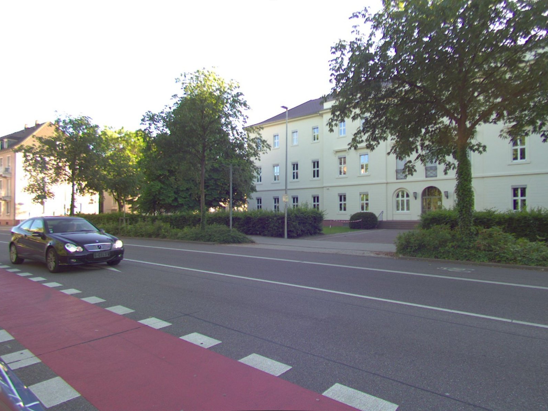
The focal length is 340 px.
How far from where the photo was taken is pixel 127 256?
12.6 m

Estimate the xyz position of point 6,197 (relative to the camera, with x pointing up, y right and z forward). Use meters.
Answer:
(1.23, -40.96, 52.60)

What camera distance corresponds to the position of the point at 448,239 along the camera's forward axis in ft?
39.2

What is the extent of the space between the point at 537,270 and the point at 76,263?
13087 millimetres

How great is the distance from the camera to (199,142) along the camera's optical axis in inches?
782

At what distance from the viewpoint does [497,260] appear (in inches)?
413

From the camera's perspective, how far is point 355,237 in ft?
76.8

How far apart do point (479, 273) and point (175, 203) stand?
28272 mm

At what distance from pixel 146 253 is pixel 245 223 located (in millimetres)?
11890

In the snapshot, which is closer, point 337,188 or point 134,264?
point 134,264

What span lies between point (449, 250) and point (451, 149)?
4.92m

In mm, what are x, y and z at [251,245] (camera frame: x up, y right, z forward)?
(-2101, -1227, 18674)

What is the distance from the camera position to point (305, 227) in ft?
76.8

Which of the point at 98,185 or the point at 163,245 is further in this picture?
the point at 98,185

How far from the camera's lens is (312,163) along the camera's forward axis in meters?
40.9

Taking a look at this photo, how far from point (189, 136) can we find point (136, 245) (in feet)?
23.6

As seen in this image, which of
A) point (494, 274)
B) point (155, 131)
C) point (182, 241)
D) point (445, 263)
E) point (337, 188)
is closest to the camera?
point (494, 274)

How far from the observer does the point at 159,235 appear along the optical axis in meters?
22.2

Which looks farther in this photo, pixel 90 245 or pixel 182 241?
pixel 182 241

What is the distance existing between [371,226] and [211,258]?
69.2 ft

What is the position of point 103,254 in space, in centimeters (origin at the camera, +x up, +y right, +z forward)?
(-134, -482, 970)

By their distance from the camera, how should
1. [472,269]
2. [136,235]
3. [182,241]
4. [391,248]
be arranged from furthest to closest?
[136,235] → [182,241] → [391,248] → [472,269]

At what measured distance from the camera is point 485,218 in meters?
15.7
